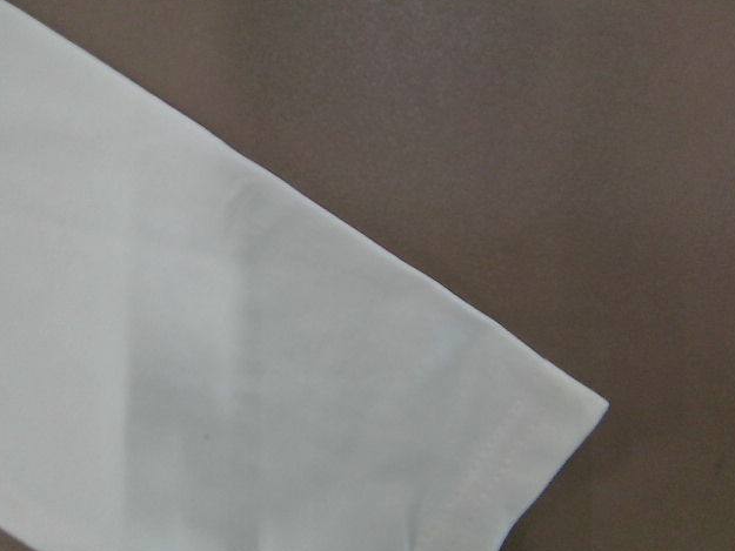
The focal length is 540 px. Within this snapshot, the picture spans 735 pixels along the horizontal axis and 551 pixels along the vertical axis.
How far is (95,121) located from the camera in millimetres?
162

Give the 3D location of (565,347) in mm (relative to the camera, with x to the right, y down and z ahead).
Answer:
(57, 21, 158)

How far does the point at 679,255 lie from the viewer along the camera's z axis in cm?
15.7

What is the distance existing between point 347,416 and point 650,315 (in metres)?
0.093

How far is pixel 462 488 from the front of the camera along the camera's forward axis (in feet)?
0.517

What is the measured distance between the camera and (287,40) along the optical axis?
0.161 meters

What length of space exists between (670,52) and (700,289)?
7.0 centimetres

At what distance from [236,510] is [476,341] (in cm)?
8.5

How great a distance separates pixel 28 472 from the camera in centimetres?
16.0

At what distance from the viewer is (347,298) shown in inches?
6.27

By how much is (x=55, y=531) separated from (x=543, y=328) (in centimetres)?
15.4

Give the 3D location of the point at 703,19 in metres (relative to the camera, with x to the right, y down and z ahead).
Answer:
(0.099, -0.075, 0.158)

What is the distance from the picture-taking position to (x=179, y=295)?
0.160 meters

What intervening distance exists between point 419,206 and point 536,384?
6.2 centimetres

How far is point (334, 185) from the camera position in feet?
0.525

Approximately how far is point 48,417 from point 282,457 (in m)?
0.070

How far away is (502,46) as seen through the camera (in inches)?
6.29

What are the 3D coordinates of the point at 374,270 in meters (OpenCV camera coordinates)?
(0.002, -0.001, 0.159)
